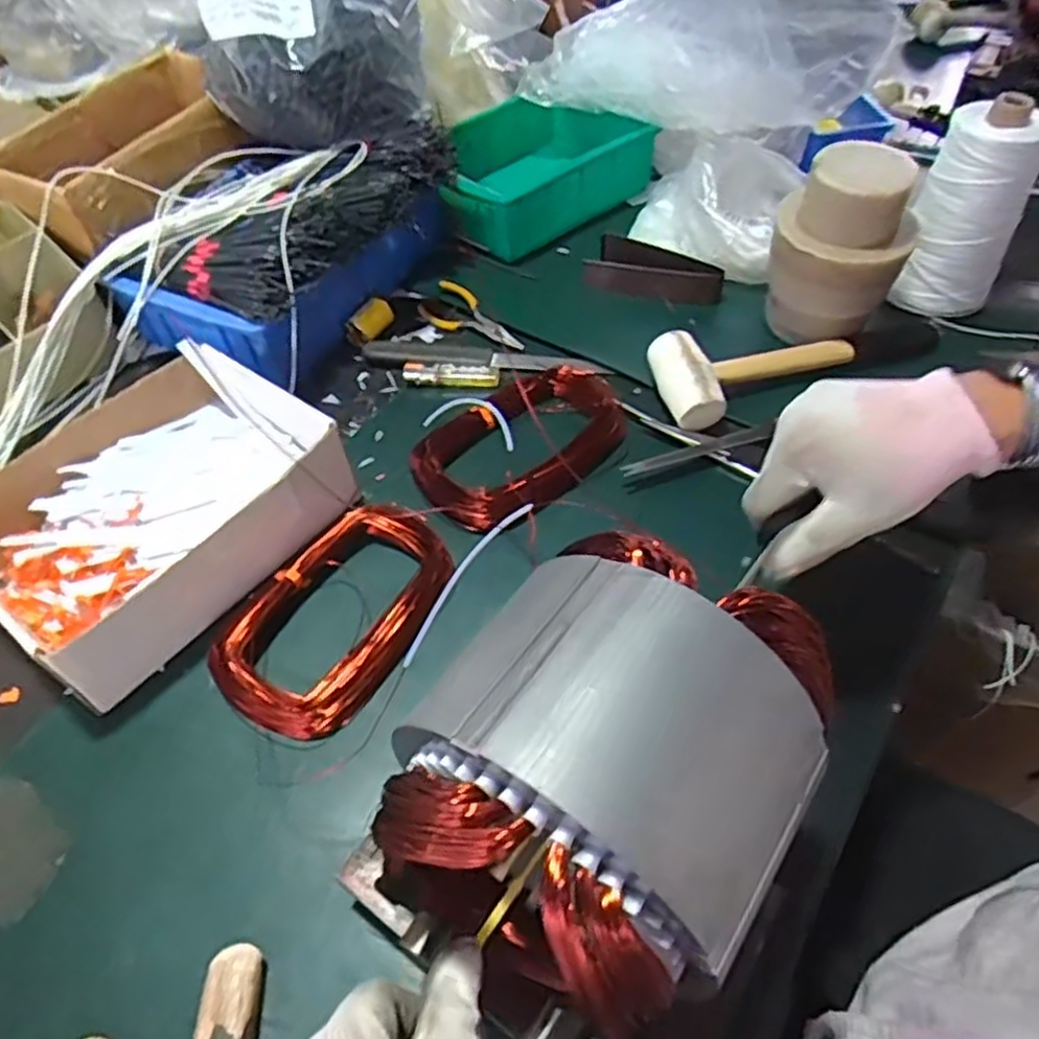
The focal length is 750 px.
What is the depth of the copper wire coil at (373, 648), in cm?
52.4
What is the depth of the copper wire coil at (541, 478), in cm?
61.4
